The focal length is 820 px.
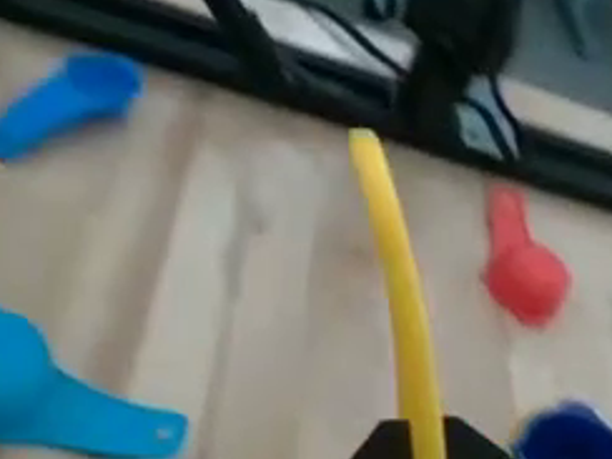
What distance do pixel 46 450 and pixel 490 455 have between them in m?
0.333

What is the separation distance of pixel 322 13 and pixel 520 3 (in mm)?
221

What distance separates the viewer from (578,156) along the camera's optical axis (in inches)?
28.37

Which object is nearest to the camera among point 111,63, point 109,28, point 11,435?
point 11,435

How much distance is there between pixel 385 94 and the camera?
702 millimetres

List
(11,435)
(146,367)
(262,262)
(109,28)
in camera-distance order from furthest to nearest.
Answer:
(109,28) → (262,262) → (146,367) → (11,435)

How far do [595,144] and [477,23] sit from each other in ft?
0.733

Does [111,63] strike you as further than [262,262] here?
Yes

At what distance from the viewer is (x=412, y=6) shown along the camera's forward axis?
64.1cm

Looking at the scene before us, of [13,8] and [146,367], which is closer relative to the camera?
[146,367]

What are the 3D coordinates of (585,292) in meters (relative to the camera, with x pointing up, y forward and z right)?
(-0.048, 0.606, 0.211)

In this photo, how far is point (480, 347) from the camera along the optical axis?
52.6cm

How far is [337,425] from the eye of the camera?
0.443m

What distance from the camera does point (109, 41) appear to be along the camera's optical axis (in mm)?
642

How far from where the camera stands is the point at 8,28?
627mm

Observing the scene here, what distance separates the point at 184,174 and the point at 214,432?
0.209 meters

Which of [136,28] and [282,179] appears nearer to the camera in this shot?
[282,179]

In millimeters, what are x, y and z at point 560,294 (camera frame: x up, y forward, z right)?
(-46, 562, 178)

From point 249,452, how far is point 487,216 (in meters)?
0.310

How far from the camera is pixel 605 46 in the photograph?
125.62 inches

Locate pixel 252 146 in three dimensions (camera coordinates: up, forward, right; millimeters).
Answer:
(59, 613, -39)

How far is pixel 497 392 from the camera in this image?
49.9 cm

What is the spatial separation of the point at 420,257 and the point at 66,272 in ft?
0.797
